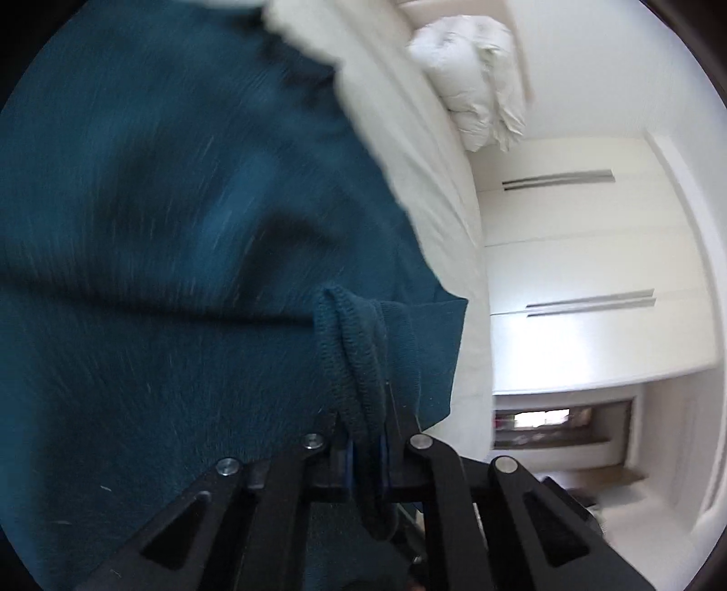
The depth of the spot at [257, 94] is 11.5 centimeters.
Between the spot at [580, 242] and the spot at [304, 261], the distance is 206.6 centimeters.
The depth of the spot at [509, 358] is 160.8 centimeters.
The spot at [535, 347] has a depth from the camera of 152.2 centimeters.
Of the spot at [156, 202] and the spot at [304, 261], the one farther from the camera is the spot at [304, 261].
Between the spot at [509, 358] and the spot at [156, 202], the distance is 186.9 centimeters.
